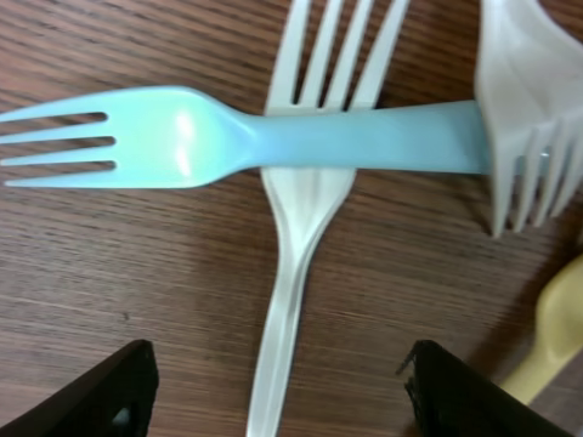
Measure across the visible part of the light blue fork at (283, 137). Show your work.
True size ≈ 12.3 cm
Opposite edges: (0, 137), (485, 137)
Size in pixels = 485 - 0 = 485 px
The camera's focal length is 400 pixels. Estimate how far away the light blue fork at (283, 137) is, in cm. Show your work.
Depth = focal length × true size / size in pixels = 400 × 12.3 / 485 = 10.1 cm
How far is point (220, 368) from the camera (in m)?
0.134
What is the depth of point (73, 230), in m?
0.112
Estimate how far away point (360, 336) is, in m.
0.131
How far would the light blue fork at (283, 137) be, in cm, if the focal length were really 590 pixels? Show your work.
Depth = focal length × true size / size in pixels = 590 × 12.3 / 485 = 15.0 cm
